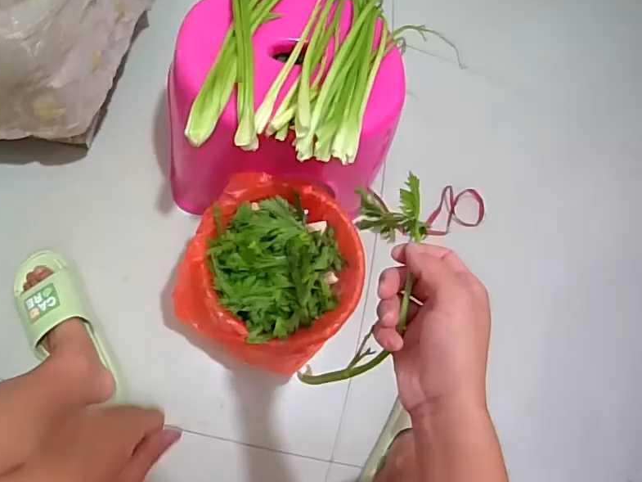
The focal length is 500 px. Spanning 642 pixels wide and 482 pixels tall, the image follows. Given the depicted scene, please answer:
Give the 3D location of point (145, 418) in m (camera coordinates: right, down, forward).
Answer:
(-0.116, 0.121, 0.311)

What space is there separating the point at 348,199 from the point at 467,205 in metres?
0.328

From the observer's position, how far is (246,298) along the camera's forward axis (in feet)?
1.919

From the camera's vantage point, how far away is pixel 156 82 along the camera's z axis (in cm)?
83.5

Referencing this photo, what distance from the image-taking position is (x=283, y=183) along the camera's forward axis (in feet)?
2.098

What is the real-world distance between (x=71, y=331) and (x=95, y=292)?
0.114m

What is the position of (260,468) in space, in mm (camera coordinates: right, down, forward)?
(-82, 352, 725)

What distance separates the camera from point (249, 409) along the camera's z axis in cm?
74.7

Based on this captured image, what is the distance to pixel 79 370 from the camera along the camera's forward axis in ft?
1.913

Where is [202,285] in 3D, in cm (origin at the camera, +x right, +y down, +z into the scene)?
(-14.1, 5.3, 58.5)

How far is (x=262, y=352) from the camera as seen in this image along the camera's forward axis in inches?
23.61

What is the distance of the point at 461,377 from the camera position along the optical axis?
27.2 centimetres

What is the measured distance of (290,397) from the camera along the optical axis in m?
0.761

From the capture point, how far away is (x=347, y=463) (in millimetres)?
748
